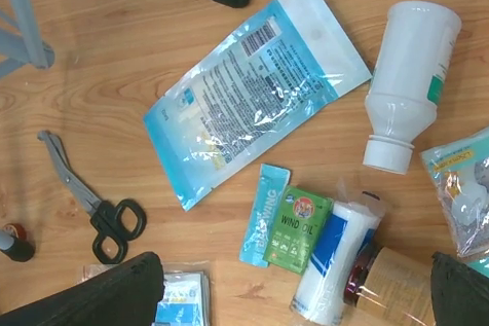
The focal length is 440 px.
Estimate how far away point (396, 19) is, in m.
0.263
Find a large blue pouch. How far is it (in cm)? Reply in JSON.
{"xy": [252, 85], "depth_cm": 32.4}
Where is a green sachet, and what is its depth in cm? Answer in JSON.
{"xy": [297, 228], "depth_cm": 30.9}
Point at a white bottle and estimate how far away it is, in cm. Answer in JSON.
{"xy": [407, 79], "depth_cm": 25.9}
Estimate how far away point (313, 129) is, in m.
0.323
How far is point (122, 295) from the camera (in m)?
0.119
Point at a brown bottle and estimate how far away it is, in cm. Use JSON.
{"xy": [397, 290], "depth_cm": 26.1}
